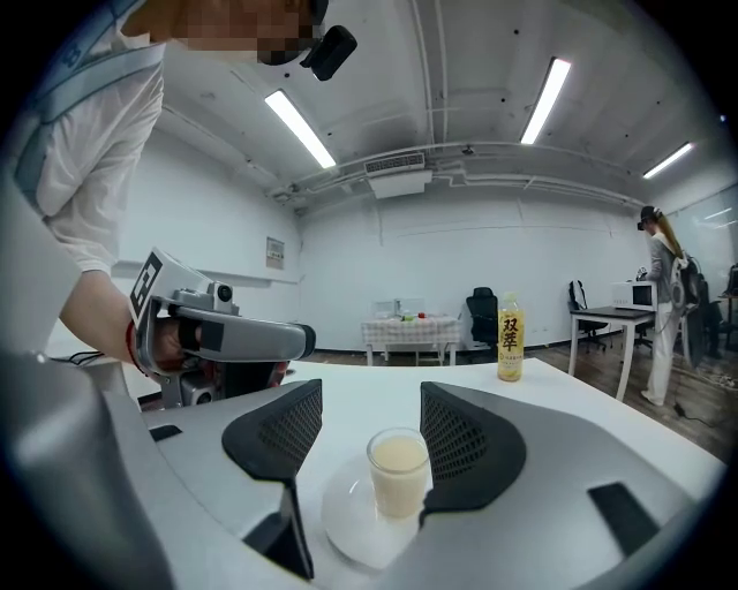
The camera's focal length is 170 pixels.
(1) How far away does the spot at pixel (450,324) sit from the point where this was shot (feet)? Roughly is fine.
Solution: Approx. 5 feet
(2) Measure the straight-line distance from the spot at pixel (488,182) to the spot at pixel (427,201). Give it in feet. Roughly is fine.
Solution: Approx. 4 feet
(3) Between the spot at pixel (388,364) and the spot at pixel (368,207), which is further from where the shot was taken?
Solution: The spot at pixel (368,207)
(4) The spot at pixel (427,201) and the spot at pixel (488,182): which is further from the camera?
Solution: The spot at pixel (427,201)
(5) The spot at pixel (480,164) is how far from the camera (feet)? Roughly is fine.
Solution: Approx. 8 feet
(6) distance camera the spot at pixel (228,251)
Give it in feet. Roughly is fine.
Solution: Approx. 7 feet
